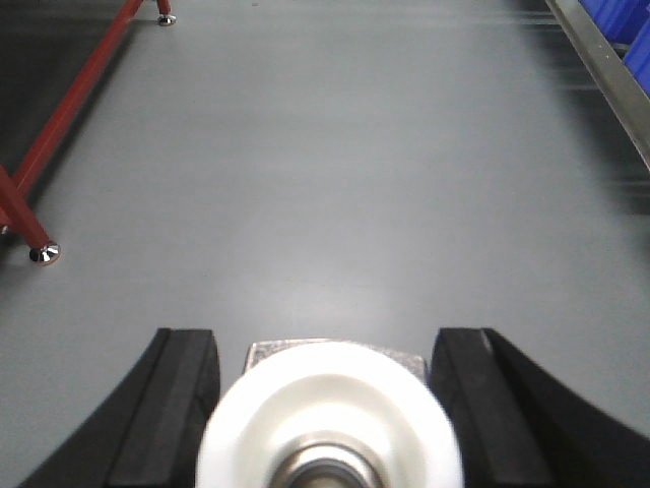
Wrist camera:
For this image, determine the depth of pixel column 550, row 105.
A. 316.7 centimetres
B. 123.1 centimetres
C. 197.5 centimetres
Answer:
C
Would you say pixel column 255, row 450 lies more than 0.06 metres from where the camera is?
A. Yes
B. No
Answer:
A
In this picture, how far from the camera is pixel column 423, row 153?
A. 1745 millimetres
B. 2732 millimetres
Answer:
A
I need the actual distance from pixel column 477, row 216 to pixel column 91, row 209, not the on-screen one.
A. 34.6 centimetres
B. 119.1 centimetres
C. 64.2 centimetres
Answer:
B
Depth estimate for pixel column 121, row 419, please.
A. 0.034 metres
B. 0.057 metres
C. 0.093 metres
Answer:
C
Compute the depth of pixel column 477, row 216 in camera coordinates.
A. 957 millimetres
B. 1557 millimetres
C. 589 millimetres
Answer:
B
